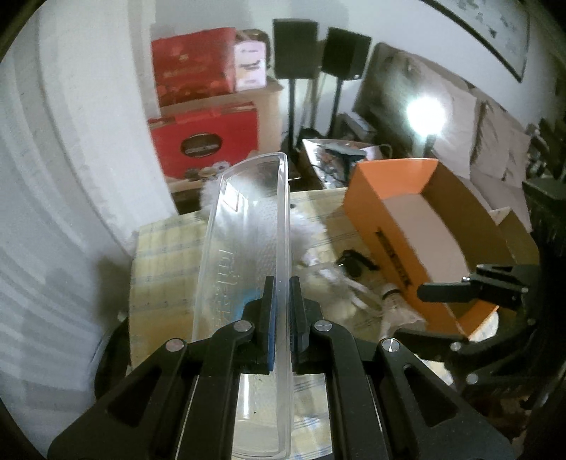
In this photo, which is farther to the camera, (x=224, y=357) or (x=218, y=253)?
(x=218, y=253)

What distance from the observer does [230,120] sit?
1.661ft

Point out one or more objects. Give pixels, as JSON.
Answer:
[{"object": "long clear plastic tray", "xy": [248, 226]}, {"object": "bright lamp", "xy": [425, 113]}]

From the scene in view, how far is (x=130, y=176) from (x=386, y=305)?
49.2cm

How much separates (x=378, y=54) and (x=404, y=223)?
953 mm

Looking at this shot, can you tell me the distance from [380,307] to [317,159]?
0.539 meters

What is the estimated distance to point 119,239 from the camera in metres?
0.309

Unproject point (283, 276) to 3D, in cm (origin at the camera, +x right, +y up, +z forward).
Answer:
(0.1, -2.6, 11.5)

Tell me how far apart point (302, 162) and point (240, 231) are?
1.994ft

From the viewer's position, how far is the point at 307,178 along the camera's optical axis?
705 mm

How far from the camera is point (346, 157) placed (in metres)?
0.691

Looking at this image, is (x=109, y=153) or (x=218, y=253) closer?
(x=218, y=253)

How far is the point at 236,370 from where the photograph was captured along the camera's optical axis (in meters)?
0.062

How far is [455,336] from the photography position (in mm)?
90

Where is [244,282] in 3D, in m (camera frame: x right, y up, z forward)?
(-0.028, -0.041, 0.161)

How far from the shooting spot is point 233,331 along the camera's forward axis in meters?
0.076

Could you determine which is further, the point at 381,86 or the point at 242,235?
the point at 381,86

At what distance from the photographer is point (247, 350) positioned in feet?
0.233
